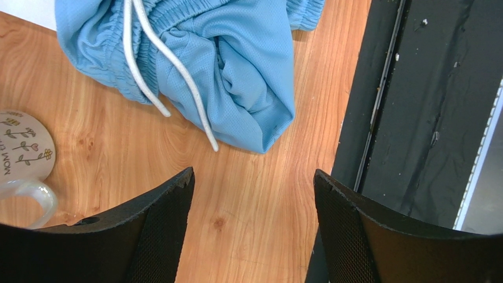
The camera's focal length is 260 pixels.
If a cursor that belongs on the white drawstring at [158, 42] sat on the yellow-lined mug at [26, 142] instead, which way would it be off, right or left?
left
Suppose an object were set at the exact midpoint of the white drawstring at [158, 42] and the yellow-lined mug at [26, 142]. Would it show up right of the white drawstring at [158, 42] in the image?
no
